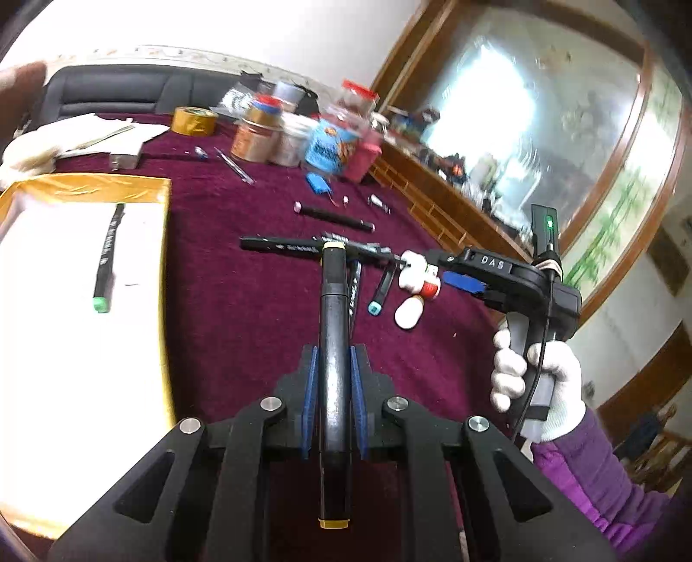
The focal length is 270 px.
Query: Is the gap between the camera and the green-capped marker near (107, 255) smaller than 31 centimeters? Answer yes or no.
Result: yes
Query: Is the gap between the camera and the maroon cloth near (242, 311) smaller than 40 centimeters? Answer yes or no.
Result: yes
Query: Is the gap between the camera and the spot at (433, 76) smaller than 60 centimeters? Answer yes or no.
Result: no
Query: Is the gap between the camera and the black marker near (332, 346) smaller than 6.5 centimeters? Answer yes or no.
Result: no
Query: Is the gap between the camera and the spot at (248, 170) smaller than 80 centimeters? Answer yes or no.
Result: yes
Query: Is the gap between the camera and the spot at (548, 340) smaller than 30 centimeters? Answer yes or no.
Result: yes
